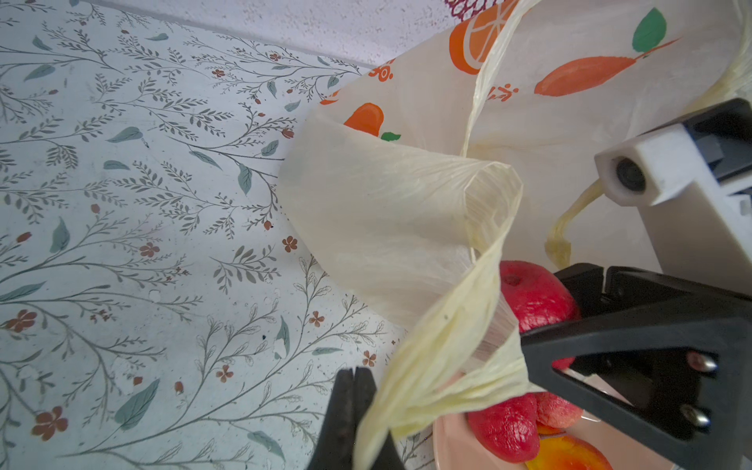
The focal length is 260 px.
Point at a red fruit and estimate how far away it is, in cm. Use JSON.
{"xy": [502, 425], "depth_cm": 21.3}
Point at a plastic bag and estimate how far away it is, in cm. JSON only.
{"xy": [638, 51], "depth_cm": 14.6}
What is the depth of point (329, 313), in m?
0.26
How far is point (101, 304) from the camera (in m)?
0.22
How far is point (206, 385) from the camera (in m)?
0.21
